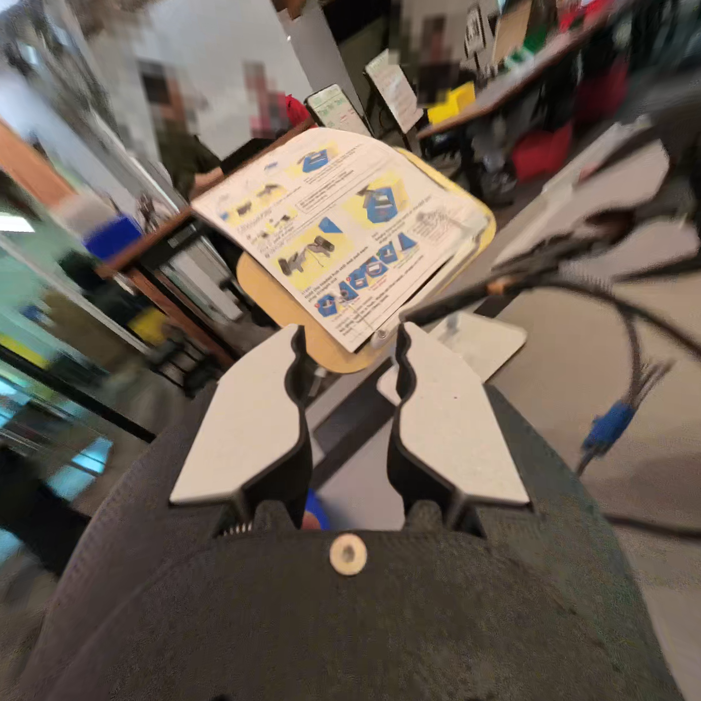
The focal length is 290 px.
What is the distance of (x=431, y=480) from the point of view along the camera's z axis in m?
0.065

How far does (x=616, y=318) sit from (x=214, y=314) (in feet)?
14.061

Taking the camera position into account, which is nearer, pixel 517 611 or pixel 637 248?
pixel 517 611

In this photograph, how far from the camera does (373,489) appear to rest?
423mm

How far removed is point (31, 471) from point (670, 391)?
1.327 metres

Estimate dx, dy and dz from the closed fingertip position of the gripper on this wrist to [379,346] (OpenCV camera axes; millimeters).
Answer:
(35, 5, 224)

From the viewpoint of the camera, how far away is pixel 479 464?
6.7 cm

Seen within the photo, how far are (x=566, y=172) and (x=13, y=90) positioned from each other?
13.565 ft

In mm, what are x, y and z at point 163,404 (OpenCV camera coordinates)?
(-2050, 589, 3216)

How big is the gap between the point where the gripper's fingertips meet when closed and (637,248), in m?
0.183

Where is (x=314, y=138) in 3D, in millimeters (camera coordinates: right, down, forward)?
(-66, -389, 541)

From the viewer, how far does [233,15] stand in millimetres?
3354

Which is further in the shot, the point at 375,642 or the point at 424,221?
the point at 424,221

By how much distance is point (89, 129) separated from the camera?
121.30 inches

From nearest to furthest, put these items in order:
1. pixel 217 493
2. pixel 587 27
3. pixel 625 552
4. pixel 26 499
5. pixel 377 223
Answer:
pixel 217 493
pixel 625 552
pixel 377 223
pixel 26 499
pixel 587 27

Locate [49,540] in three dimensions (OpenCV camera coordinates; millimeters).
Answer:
(-765, 482, 746)

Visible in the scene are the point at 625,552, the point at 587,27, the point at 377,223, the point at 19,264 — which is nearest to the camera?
the point at 625,552

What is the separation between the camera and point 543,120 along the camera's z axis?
242.4 centimetres

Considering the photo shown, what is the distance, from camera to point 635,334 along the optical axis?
1.232ft

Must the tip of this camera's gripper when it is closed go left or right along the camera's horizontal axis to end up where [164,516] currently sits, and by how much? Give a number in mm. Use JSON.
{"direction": "left", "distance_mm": 37}

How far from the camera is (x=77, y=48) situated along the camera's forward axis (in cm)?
222.8

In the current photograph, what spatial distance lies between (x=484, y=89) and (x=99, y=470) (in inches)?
185.79

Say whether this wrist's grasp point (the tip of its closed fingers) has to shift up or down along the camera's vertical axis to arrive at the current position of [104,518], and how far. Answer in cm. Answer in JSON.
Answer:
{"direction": "down", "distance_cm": 4.4}

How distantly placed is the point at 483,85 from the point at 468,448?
3.285 m

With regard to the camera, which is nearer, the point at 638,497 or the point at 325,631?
the point at 325,631

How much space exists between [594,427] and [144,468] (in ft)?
1.338

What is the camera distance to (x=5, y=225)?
3.410 m
